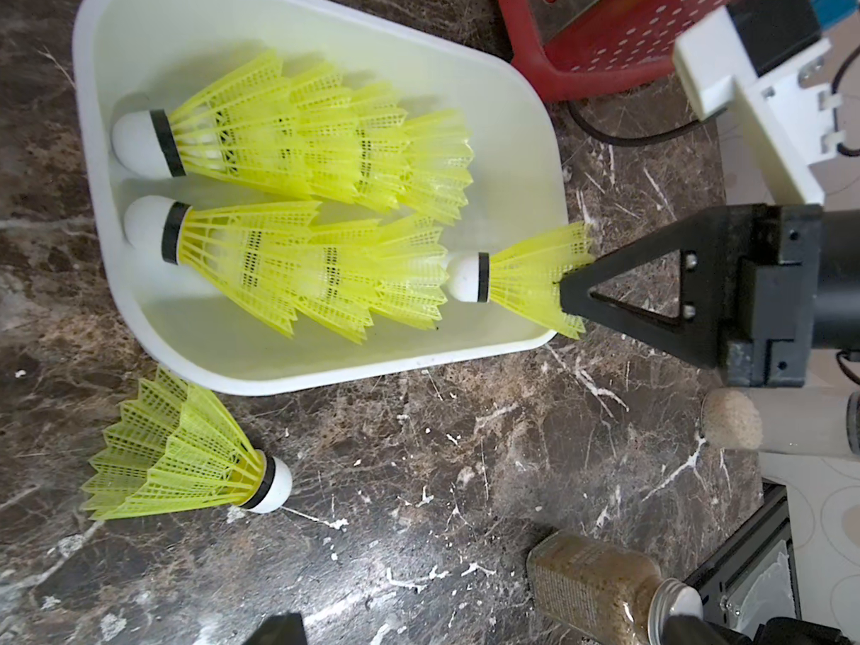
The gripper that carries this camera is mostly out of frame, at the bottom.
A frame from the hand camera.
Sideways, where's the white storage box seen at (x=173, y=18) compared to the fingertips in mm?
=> 128 left
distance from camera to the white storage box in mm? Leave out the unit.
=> 198
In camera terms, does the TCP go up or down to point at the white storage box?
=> up
